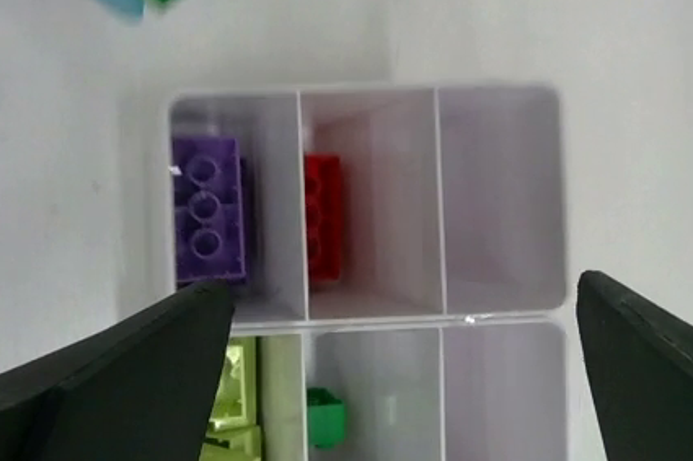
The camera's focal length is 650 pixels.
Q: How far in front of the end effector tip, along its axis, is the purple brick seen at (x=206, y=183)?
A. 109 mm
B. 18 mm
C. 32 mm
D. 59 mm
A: A
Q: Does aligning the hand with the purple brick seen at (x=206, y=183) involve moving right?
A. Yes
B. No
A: B
